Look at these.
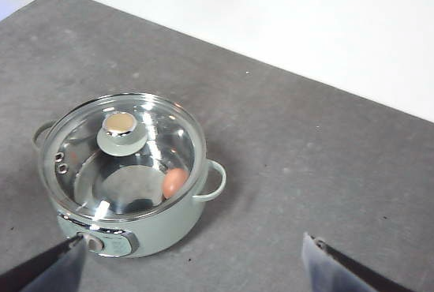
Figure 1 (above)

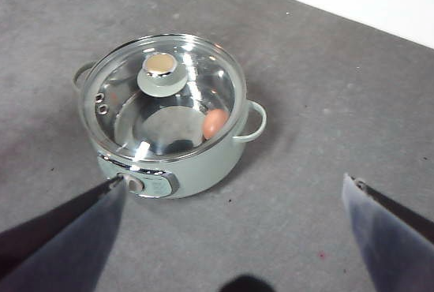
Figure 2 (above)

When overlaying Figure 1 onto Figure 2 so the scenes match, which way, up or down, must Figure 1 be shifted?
up
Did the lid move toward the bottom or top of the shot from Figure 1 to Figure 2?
top
